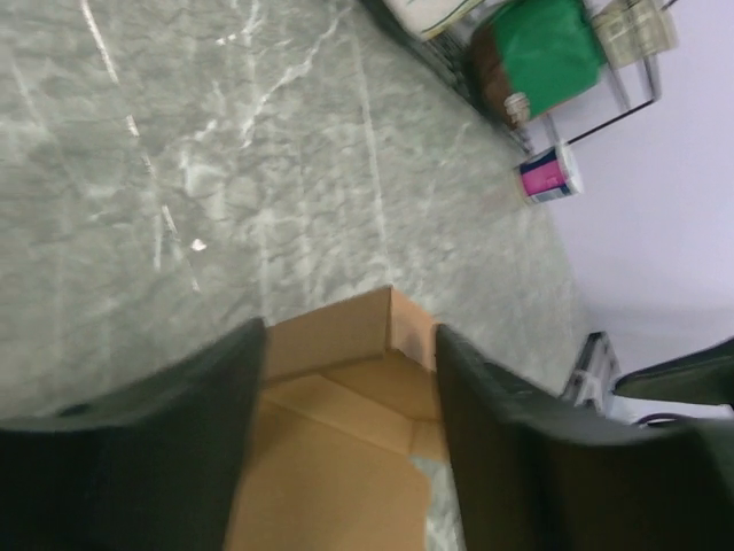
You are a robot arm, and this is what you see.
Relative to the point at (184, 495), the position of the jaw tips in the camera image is higher.
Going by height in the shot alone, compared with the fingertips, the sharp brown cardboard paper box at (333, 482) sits lower.
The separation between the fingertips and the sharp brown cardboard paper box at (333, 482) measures 10.8 cm.
